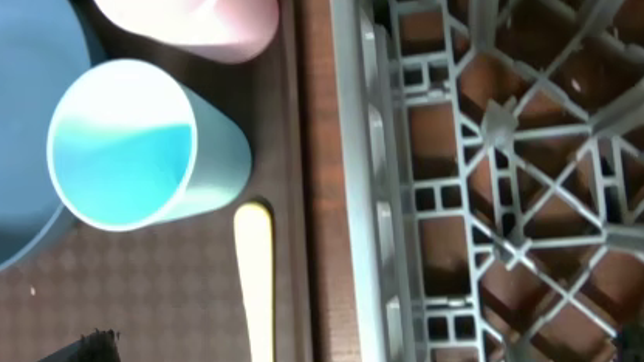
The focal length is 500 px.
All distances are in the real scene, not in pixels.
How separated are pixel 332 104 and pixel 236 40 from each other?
0.204 feet

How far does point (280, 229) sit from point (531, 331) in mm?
145

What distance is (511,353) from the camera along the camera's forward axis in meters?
0.225

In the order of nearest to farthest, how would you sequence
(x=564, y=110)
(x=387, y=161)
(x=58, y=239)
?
(x=387, y=161) → (x=564, y=110) → (x=58, y=239)

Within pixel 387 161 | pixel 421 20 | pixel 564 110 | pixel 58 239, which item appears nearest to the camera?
pixel 387 161

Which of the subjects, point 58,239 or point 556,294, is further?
point 58,239

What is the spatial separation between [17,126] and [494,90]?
30.9 centimetres

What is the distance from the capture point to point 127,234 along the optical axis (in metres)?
0.322

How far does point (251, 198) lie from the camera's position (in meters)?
0.298

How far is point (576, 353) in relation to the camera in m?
0.247

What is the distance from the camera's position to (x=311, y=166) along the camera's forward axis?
29.0cm

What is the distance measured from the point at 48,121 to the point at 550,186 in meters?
0.313

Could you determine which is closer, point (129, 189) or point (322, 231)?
point (129, 189)

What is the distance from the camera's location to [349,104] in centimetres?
18.7

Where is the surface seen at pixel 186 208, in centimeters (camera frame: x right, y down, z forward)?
(-6.4, 1.3, 24.4)

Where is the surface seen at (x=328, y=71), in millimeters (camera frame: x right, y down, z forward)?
(5, -63, 291)

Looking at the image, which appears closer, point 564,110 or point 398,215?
point 398,215

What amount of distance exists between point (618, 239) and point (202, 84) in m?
0.243

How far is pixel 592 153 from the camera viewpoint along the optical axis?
23.9 cm

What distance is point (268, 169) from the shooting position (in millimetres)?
296

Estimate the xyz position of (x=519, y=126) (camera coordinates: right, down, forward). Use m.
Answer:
(0.104, -0.029, 0.257)

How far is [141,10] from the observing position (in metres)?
0.243

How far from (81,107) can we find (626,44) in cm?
27.1
